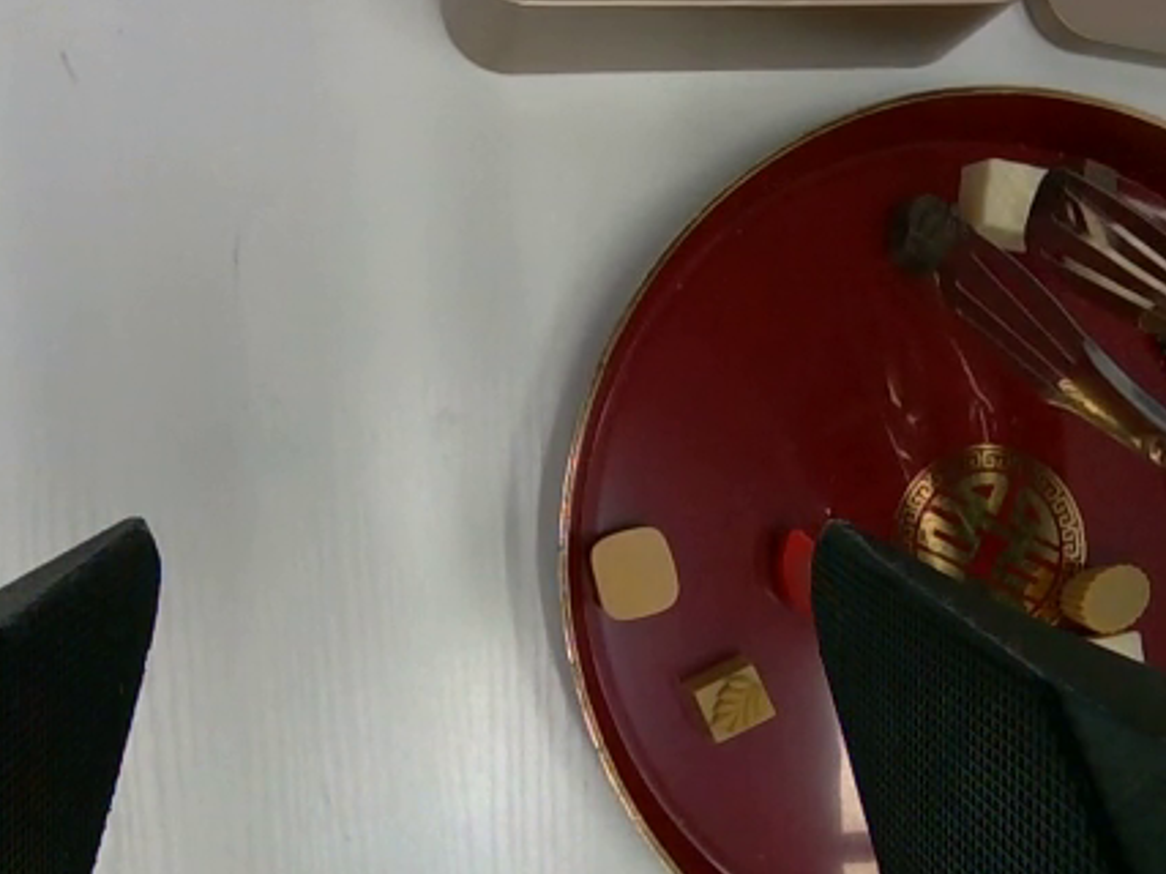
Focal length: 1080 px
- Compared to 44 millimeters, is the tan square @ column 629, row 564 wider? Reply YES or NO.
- NO
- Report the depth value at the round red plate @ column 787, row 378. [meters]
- 0.355 meters
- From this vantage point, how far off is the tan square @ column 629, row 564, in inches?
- 13.2 inches
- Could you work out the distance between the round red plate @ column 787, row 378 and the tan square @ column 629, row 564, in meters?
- 0.083 meters
